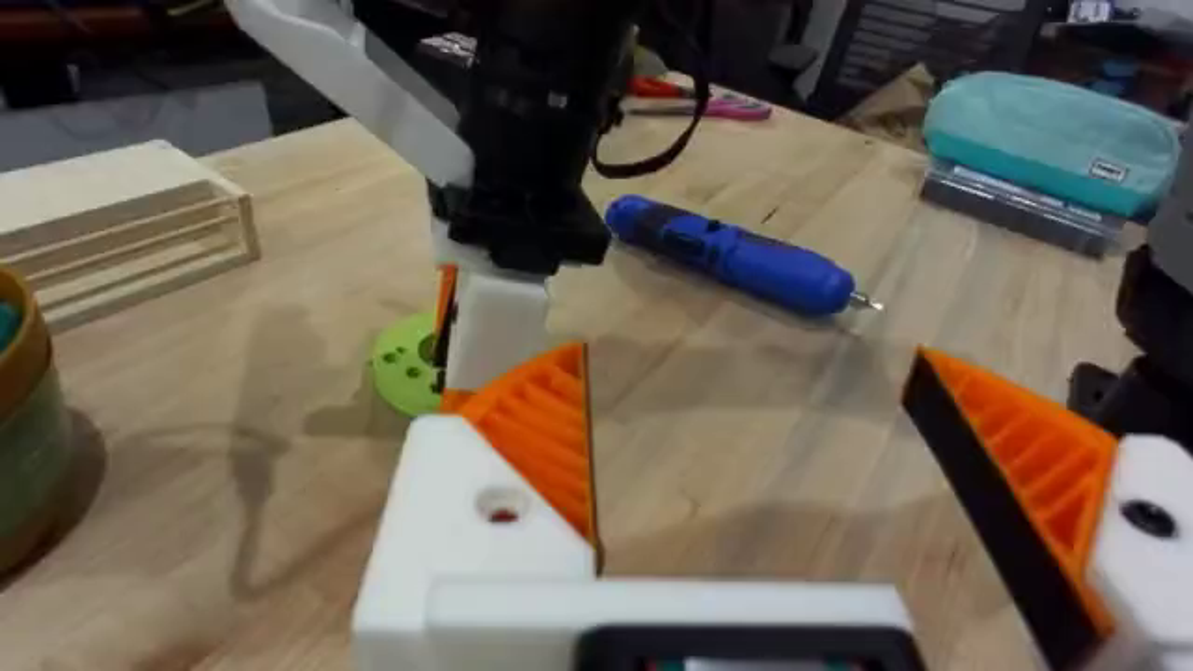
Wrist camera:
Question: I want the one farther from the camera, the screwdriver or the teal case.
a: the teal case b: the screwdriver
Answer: a: the teal case

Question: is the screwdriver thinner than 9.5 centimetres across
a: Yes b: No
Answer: a: Yes

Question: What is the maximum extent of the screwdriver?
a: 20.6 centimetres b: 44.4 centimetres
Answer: a: 20.6 centimetres

